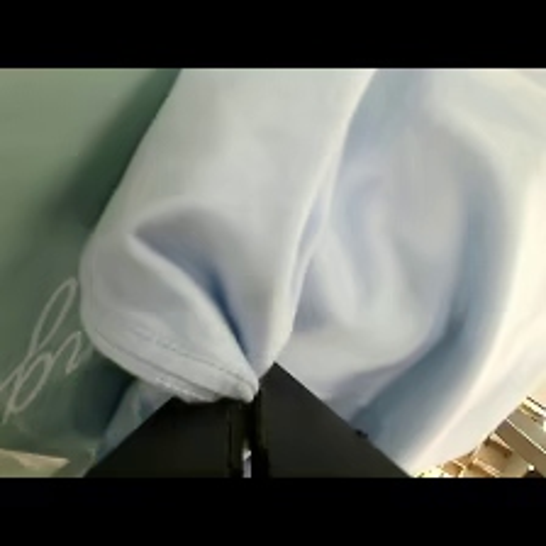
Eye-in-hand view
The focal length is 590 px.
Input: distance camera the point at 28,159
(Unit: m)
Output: Approx. 0.123 metres
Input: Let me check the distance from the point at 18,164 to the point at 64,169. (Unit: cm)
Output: Approx. 1.1 centimetres
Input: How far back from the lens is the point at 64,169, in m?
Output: Approx. 0.131 metres
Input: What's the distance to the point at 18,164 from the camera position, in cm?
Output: Approx. 12.2 centimetres
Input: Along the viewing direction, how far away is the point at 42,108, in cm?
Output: Approx. 11.9 centimetres
